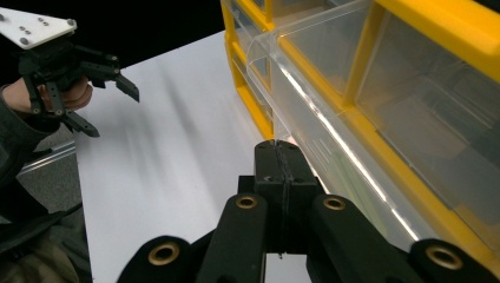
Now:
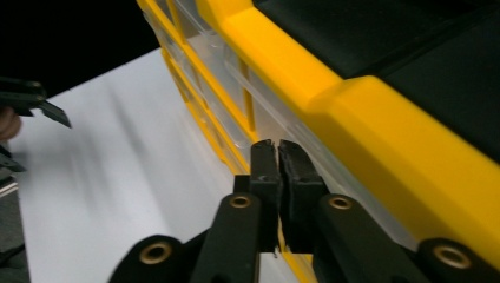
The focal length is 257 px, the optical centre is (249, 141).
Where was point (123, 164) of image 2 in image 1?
[174, 142]
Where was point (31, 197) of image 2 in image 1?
[89, 163]
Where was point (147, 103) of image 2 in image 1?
[199, 87]
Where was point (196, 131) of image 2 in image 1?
[245, 118]
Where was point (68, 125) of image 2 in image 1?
[137, 99]
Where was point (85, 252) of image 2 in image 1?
[137, 219]
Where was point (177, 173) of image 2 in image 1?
[226, 156]
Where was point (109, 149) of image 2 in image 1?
[161, 126]
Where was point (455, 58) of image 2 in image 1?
out of view
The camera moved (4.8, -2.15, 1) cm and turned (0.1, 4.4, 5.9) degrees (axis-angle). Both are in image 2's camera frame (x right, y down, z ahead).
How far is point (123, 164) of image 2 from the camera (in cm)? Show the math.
Match in image 1: (174, 142)
Lens distortion: small
Without the rotation = (174, 142) rotated by (-0.1, -4.4, -5.9) degrees = (153, 151)
Shift in x = 153 - 123 = 30 px
Pixels from centre = 153 - 249 = -96 px
Depth = (focal length · move right - pixels from centre · move ahead) / shift = (257 · 4.8 - (-96) · 1) / 30 = (1233.6 - (-96)) / 30 = 1329.6 / 30 = 44.3 cm
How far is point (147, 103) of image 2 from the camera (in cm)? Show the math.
Match in image 1: (199, 87)
Lens distortion: small
Without the rotation = (199, 87) rotated by (-0.1, -4.4, -5.9) degrees = (173, 93)
Shift in x = 173 - 147 = 26 px
Pixels from centre = 173 - 249 = -76 px
Depth = (focal length · move right - pixels from centre · move ahead) / shift = (257 · 4.8 - (-76) · 1) / 26 = (1233.6 - (-76)) / 26 = 1309.6 / 26 = 50.4 cm
